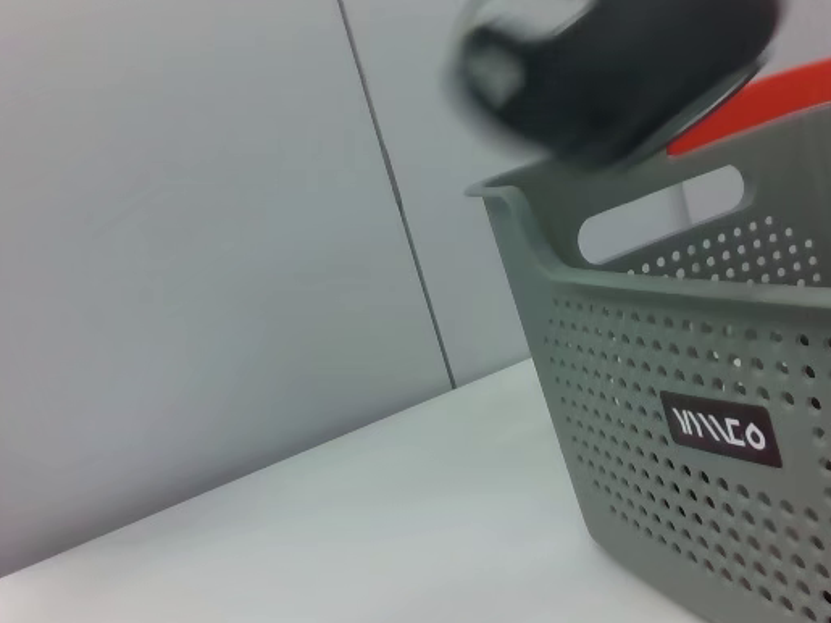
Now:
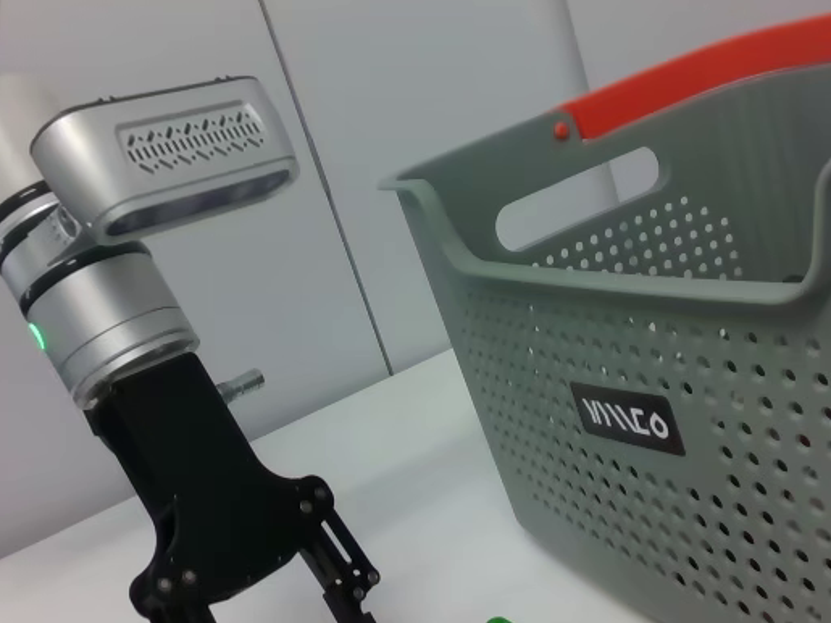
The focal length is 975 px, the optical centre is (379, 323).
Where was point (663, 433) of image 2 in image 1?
[760, 444]
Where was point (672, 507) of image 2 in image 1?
[763, 521]
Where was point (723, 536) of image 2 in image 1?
[817, 551]
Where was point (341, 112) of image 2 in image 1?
[417, 125]
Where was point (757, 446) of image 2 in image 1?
out of view
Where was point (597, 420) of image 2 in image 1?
[688, 430]
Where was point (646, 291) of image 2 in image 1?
[750, 298]
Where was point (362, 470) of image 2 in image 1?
[428, 479]
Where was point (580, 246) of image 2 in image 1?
[661, 261]
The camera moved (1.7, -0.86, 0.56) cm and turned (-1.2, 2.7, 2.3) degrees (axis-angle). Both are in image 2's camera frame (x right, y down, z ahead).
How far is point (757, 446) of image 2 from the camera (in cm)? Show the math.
In image 1: out of view, so can't triangulate
Depth by eye ~ 29.6 cm
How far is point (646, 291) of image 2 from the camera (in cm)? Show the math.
In image 1: (750, 298)
Lens distortion: small
Corrected for the turn = (750, 298) rotated by (1.2, -2.7, -2.3) degrees = (697, 264)
Parallax in x = 697 - 646 = 51 px
Pixels from centre = 697 - 379 = 318 px
Depth = (focal length * move right - pixels from centre * move ahead) / parallax = (975 * 1.7 - 318 * 0.56) / 51 = (1657.5 - 178.08) / 51 = 1479.42 / 51 = 29.0 cm
